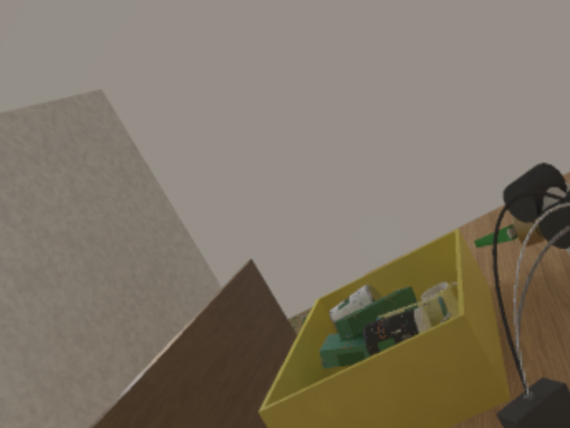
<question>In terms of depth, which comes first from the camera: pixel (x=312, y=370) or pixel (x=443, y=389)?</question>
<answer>pixel (x=443, y=389)</answer>
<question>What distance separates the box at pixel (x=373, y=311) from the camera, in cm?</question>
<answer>151</answer>
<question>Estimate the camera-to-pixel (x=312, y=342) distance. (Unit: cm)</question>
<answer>166</answer>
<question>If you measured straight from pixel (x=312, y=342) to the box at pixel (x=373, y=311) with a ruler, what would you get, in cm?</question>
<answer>22</answer>
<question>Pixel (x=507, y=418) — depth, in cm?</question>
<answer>94</answer>
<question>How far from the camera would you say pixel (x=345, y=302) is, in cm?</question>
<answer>164</answer>
